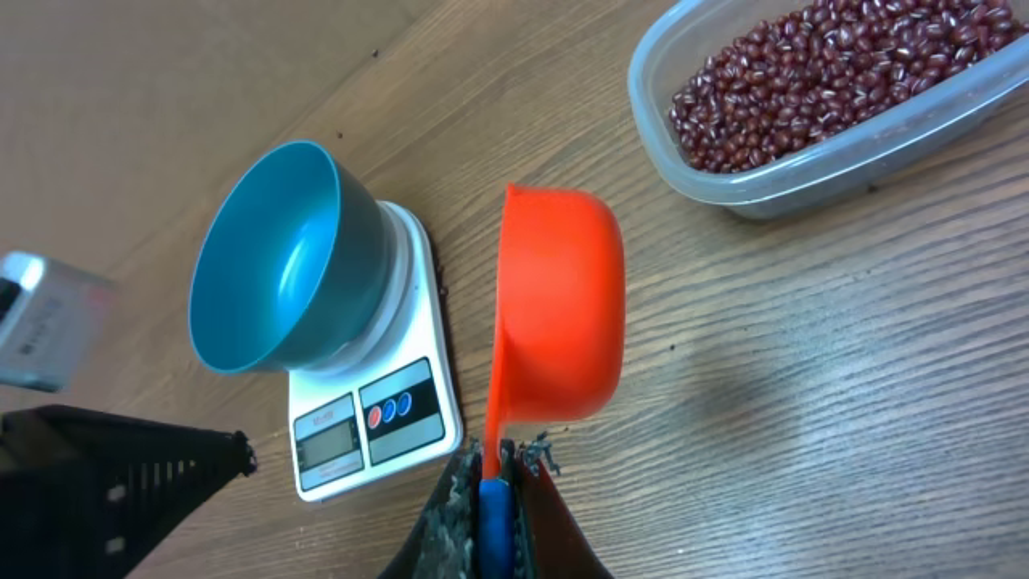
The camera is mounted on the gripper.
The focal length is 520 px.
If the blue bowl at <295, 259> slid sideways at a constant speed, which way, left or right, would get it out of the photo later?
right
Is the claim 'the blue bowl at <295, 259> is not on the left side of the photo' correct?
no
